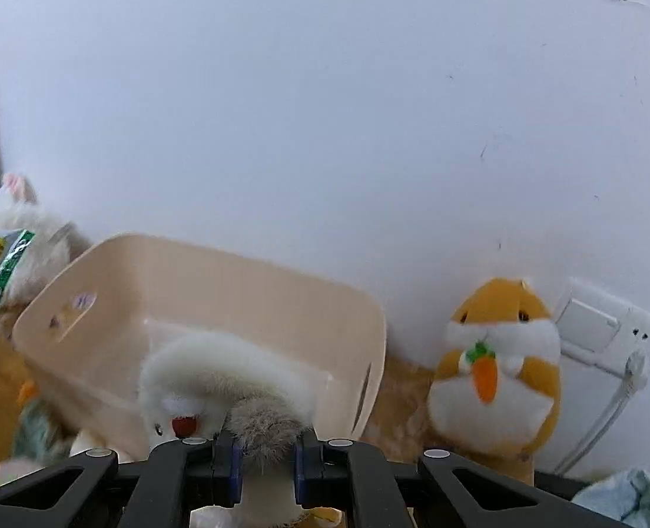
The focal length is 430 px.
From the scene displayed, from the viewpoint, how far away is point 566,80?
1.088 ft

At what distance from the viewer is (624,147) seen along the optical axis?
13.36 inches

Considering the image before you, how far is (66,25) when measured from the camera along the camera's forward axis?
422mm

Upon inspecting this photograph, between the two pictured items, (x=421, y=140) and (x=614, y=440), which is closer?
(x=421, y=140)

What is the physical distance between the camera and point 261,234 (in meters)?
0.51

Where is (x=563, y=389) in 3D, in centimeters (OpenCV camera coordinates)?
(30.6, 14.5, 48.1)

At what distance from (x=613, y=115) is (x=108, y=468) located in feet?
1.46

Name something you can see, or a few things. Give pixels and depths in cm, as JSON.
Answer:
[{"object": "orange hamster plush", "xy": [498, 356], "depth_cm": 37.8}, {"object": "white fluffy plush", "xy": [224, 374], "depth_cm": 13.3}, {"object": "beige bin", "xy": [212, 286], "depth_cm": 45.8}]

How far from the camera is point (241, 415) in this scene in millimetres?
117

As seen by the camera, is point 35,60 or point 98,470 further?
point 35,60

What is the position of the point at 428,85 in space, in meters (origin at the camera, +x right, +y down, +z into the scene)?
(0.098, -0.165, 0.374)

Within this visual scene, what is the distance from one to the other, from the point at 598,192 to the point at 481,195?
123mm

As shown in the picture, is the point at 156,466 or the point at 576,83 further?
the point at 576,83

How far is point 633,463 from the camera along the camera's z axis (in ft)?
1.58

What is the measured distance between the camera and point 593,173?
1.189 ft

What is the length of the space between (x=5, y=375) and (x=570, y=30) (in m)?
0.66

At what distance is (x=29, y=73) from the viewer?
466mm

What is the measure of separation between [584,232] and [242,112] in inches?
14.51
